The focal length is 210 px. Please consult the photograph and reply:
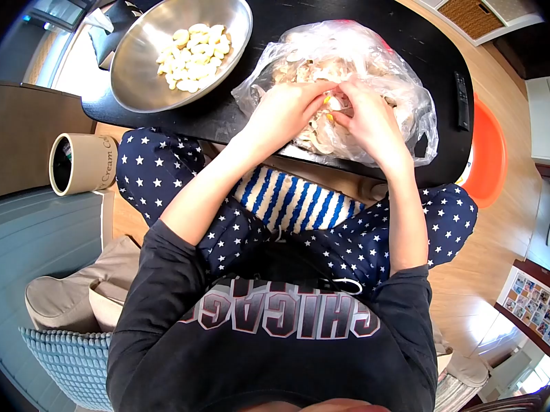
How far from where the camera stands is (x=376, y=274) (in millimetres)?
360

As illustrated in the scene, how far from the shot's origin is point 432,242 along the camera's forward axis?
0.30 m

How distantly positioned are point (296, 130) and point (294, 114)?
0.03 metres

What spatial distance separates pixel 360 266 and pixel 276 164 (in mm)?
484

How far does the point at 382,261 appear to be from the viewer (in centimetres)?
36.1

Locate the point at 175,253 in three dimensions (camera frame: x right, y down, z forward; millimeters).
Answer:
(-139, 65, 268)

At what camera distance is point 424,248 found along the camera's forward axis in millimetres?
254

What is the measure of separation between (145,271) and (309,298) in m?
0.21

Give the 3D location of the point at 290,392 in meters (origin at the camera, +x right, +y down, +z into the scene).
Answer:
(0.012, 0.174, 0.139)

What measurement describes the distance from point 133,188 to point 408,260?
1.439 feet

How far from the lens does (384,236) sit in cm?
35.1

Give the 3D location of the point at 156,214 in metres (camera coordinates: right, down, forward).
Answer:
(-0.192, 0.012, 0.304)

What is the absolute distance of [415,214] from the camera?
0.23 m

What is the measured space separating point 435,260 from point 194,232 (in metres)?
0.42

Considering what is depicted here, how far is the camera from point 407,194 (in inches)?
8.69

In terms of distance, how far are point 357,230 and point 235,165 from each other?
12.63 inches

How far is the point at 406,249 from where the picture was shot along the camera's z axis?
25.8 cm

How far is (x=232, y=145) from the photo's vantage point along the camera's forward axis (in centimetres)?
25.1
